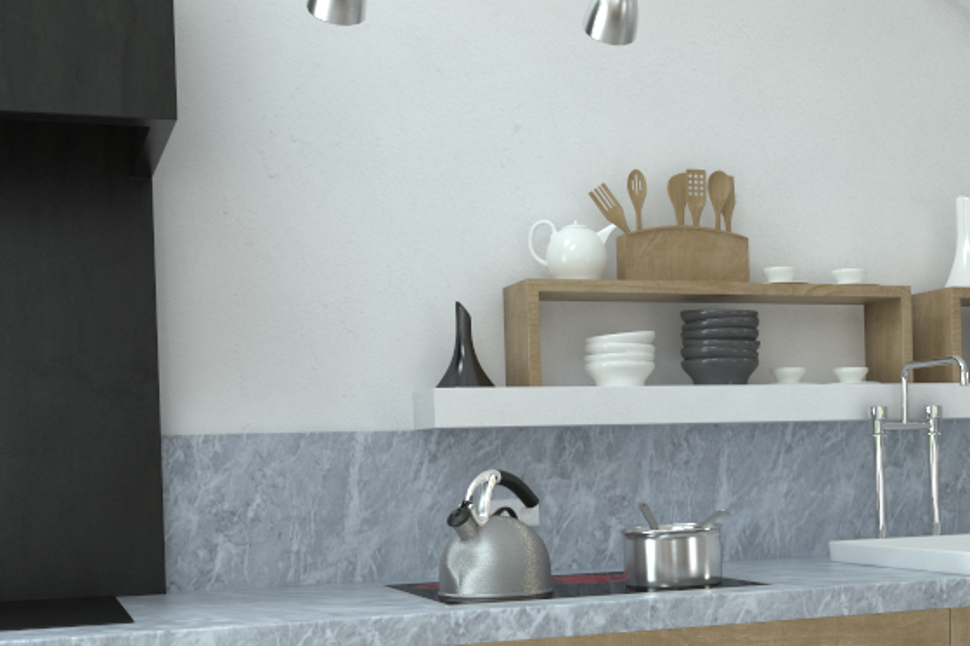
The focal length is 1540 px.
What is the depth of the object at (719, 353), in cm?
403.6
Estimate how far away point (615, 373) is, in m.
3.90
